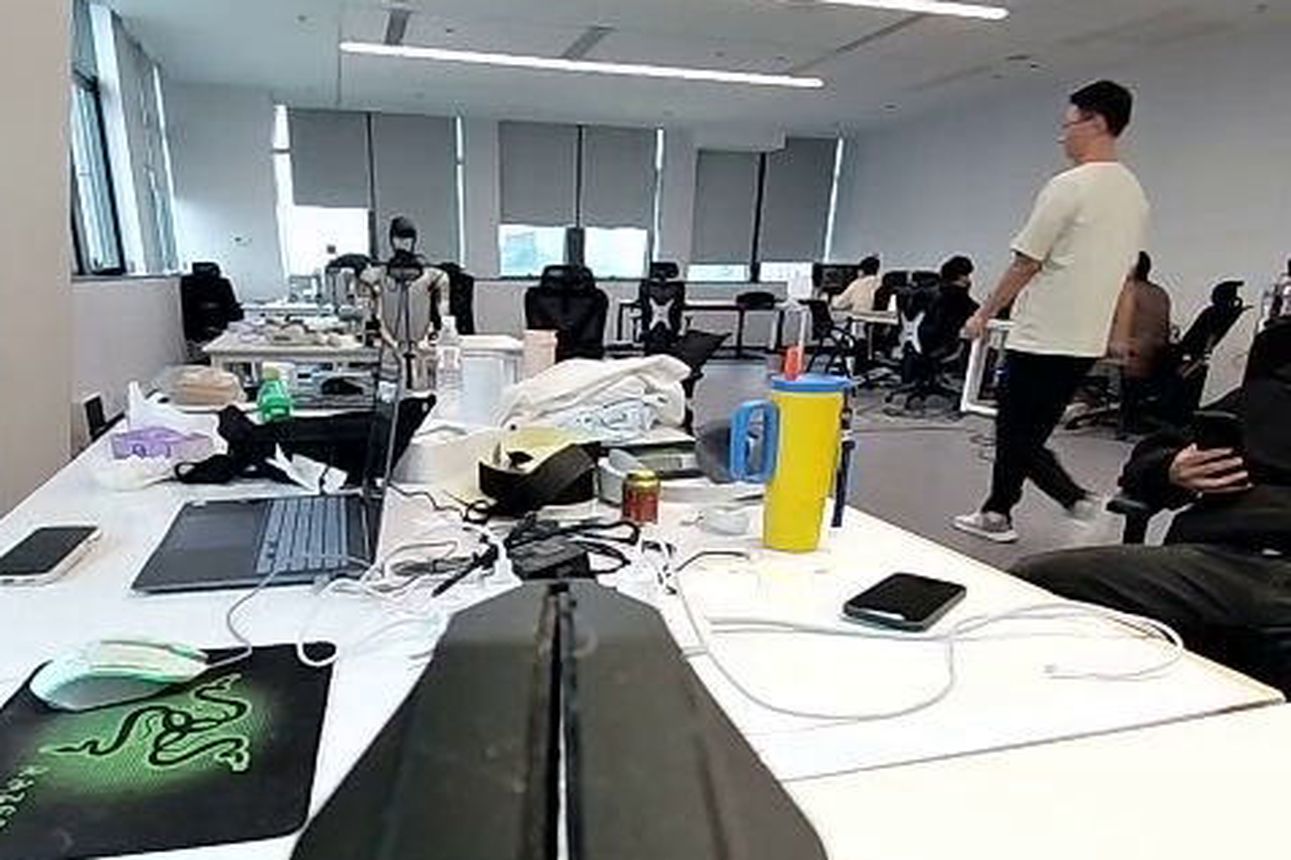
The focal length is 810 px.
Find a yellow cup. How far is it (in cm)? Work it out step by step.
Pixel: (799, 415)
Edge pixels: (771, 546), (794, 380)
Size in the image = √((794 − 771)² + (546 − 380)²) = 168 px
Real size ≈ 20.1 cm
Depth = focal length × real size / size in the image = 810 × 20.1 / 168 = 96.9 cm
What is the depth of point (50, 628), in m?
0.77
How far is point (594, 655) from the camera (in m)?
0.07
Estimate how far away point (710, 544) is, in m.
1.02
